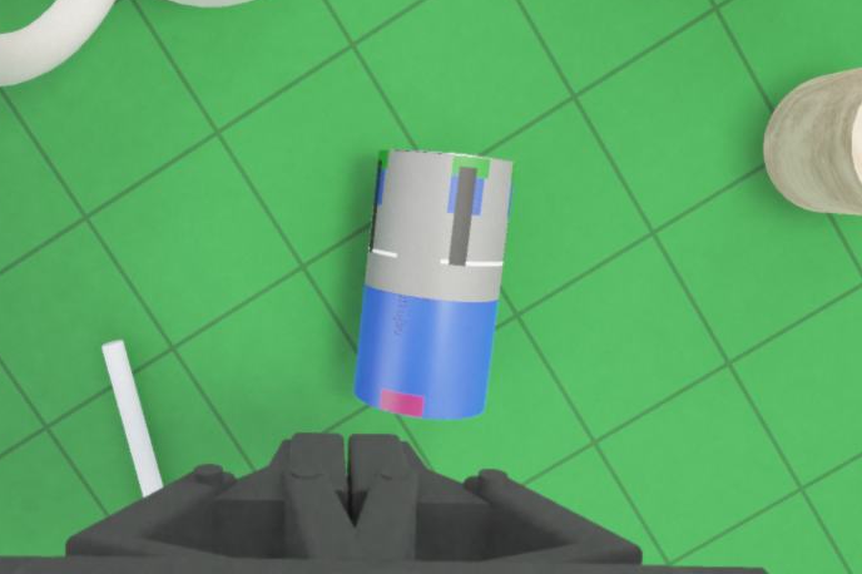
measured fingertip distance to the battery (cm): 5.2
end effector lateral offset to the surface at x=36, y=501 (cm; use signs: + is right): -8.4
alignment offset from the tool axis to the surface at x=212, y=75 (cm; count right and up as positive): (-3.3, 8.3)
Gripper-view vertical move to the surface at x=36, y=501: down
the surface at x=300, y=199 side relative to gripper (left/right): left
